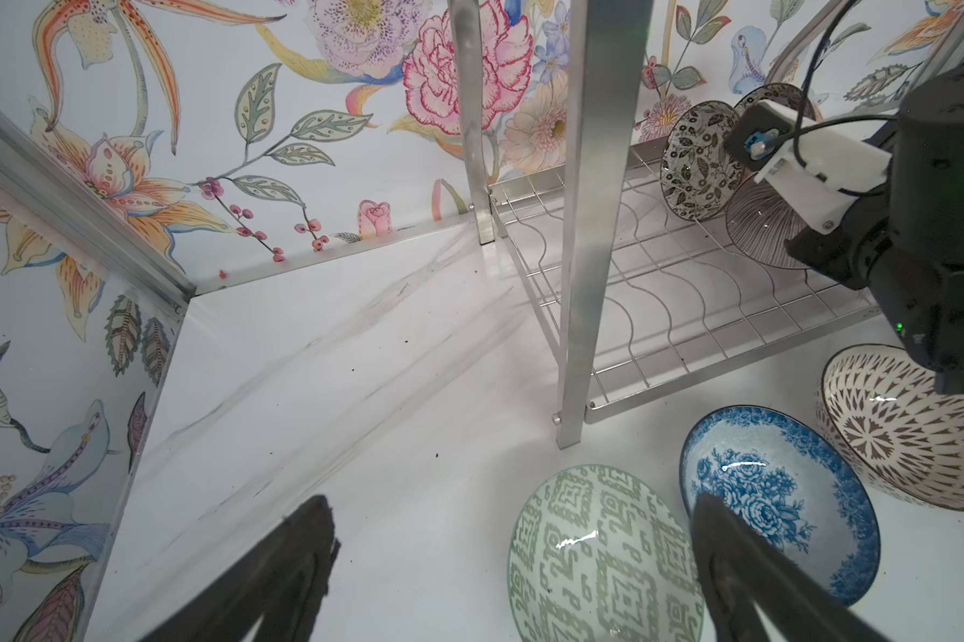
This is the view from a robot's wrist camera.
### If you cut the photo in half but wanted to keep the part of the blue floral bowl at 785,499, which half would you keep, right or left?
right

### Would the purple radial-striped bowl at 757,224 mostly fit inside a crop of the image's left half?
no

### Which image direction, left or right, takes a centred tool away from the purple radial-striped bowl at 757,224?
left

